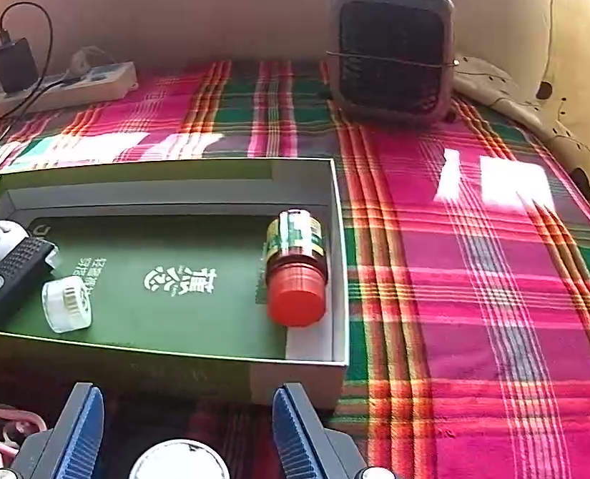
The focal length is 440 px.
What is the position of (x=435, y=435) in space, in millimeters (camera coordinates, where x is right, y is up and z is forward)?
(66, -82, 174)

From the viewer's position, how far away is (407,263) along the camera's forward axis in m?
0.259

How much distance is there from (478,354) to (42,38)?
67.0 cm

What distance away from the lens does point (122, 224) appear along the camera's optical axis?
27.7cm

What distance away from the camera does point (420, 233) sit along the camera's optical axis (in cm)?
28.1

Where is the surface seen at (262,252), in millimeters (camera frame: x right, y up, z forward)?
(-19, -7, 258)

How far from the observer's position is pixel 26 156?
0.367 metres

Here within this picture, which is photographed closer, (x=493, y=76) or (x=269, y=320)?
(x=269, y=320)

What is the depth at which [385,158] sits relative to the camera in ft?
1.167

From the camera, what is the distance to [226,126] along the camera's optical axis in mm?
398

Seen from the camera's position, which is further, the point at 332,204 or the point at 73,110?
the point at 73,110

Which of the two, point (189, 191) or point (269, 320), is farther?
point (189, 191)

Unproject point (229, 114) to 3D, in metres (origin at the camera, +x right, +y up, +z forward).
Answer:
(-0.061, 0.125, 0.422)

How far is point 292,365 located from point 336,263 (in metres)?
0.070

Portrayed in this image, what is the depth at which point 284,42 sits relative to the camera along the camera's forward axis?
54.9cm

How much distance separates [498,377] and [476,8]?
495mm

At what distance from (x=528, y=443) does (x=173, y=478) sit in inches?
6.22

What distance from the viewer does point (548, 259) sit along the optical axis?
0.268 metres

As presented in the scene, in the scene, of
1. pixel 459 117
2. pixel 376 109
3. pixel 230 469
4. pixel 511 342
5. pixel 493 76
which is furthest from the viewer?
pixel 493 76

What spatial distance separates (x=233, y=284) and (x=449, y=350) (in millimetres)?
121

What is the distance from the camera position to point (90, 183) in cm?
28.1

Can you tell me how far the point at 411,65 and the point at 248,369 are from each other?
31.5 cm

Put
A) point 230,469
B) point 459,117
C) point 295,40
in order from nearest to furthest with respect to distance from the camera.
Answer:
point 230,469 → point 459,117 → point 295,40
